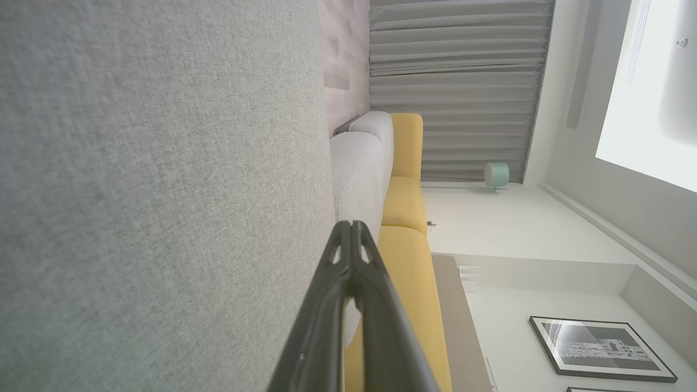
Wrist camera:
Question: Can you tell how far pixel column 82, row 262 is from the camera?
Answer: about 0.09 m

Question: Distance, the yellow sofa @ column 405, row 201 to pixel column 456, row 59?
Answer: about 2.14 m

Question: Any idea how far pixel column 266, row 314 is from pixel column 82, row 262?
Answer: about 0.13 m

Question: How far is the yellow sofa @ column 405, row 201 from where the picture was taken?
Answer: about 2.17 m

